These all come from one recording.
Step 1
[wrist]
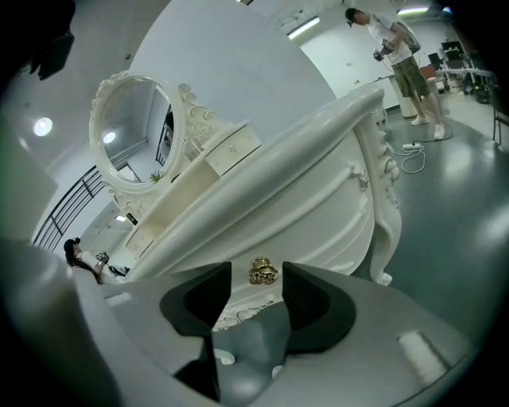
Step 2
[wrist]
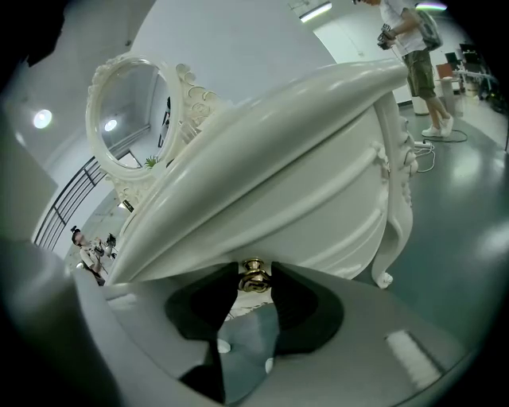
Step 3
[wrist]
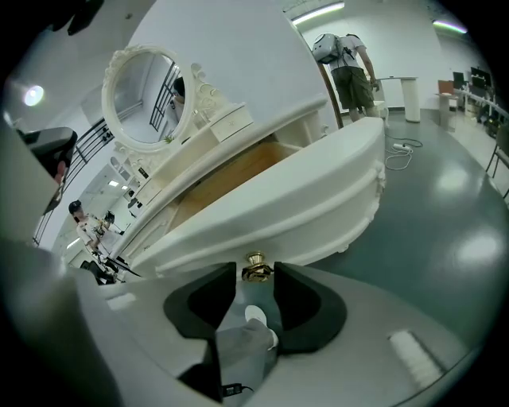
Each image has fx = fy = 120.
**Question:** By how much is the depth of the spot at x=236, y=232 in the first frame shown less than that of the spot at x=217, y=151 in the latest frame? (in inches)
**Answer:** 4.5

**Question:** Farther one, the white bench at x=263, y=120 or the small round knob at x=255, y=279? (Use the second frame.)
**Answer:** small round knob

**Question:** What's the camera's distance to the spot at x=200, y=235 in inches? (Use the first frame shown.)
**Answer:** 3.5

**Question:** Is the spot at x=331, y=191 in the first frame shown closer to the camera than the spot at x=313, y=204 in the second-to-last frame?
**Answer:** no

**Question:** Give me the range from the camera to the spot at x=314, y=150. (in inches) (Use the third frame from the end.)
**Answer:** 3.1

